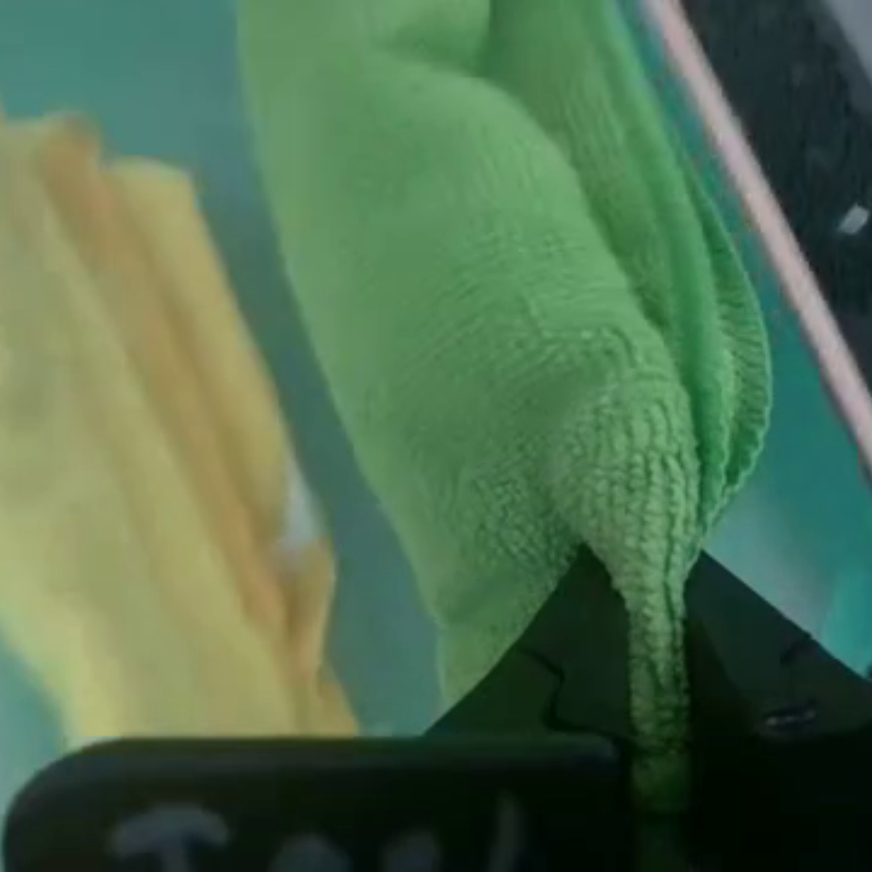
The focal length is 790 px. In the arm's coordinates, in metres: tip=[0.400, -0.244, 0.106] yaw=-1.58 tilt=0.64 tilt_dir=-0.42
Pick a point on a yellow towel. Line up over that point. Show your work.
Yellow towel: at (66, 412)
Where the gripper would land: (461, 594)
Error right in the picture ≈ -0.098 m
Error up in the picture ≈ 0.038 m
Picture right, in the arm's axes = (cos(yaw), sin(yaw)) = (cos(-1.58), sin(-1.58)) = (-0.009, -1.000)
Picture up, in the arm's axes = (-sin(yaw), cos(yaw)) = (1.000, -0.009)
Move = error right × picture right + error up × picture up = -0.098 × (-0.009, -1.000) + 0.038 × (1.000, -0.009) = (0.039, 0.098) m
New position = tip + move = (0.400, -0.244) + (0.039, 0.098) = (0.439, -0.146) m
Length of the move = √(0.039² + 0.098²) = 0.105 m
Lined up to begin with (within 0.02 m)? 0.105 ≥ 0.02, so no
